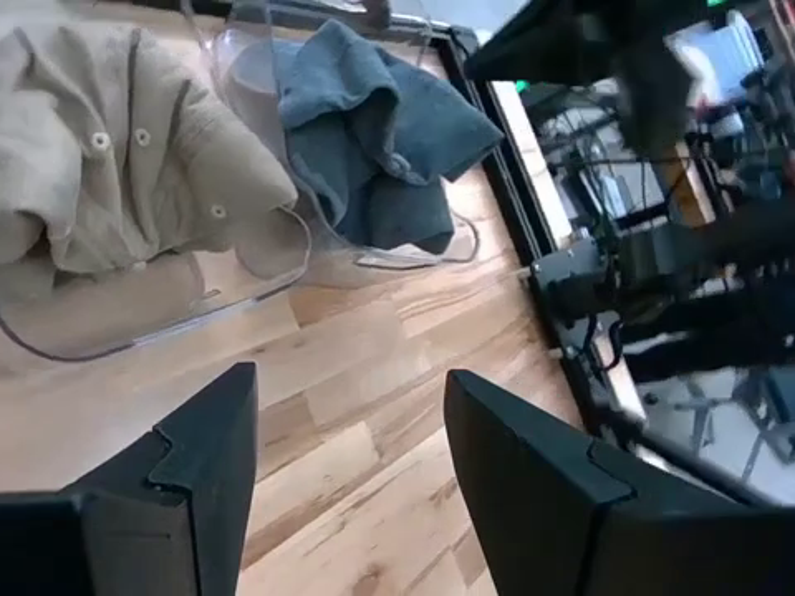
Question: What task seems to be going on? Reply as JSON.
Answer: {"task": "handling or sorting fabric items in clear bins", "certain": false}

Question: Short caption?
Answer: Gripper above a wooden table with cloth in clear bins

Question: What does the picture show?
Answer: A black two-fingered gripper is over a light wooden tabletop, near clear plastic containers holding beige and blue-grey fabric, with a blurry cluttered room beyond.

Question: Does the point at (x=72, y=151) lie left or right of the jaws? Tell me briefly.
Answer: For the point at (x=72, y=151), it's left.

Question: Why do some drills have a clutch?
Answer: It limits the torque so that screws aren't overdriven or stripped.

